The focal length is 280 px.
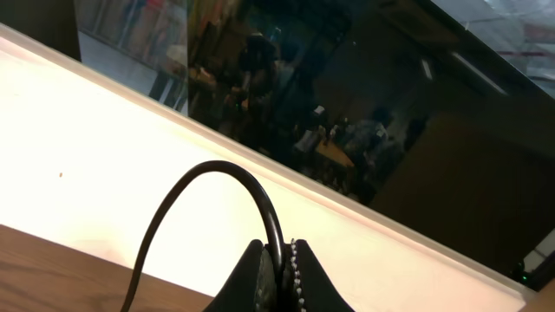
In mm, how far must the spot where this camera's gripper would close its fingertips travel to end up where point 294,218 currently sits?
562

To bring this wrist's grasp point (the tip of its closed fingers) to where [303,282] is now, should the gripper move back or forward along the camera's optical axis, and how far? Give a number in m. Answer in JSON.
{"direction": "back", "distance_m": 0.030}

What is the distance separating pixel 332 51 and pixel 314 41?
0.161 ft

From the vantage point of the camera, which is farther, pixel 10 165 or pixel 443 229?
pixel 443 229

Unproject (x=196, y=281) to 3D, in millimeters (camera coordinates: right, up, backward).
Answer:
(-201, -302, -678)

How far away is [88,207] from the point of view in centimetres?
58.4

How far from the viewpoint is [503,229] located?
0.883 metres

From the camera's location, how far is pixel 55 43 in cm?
53.9

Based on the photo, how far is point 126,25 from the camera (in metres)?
0.556

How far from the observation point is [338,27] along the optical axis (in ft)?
2.078

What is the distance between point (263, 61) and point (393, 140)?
0.396 metres

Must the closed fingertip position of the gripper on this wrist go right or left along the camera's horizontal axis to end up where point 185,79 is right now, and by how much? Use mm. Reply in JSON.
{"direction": "left", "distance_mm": 199}

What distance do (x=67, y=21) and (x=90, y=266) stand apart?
0.503 meters

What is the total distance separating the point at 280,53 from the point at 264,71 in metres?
0.053

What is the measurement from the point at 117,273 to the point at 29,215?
21.5 centimetres

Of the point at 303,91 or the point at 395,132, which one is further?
the point at 395,132

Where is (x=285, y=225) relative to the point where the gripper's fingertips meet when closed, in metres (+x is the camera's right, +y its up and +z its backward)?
(0.015, -0.126, -0.553)

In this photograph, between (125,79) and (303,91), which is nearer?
(125,79)

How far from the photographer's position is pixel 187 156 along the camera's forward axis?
570 millimetres

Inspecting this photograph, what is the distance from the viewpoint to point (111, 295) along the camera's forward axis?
57.4cm

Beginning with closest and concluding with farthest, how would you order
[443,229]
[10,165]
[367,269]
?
[10,165], [367,269], [443,229]

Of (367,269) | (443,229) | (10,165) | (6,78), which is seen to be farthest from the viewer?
(443,229)

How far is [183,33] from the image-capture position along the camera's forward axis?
1.855ft

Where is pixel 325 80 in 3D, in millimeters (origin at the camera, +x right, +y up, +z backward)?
(109, 181, -671)

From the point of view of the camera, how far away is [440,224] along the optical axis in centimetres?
85.3

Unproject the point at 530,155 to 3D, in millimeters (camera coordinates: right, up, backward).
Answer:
(725, 2, -807)

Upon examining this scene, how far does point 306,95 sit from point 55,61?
0.497 m
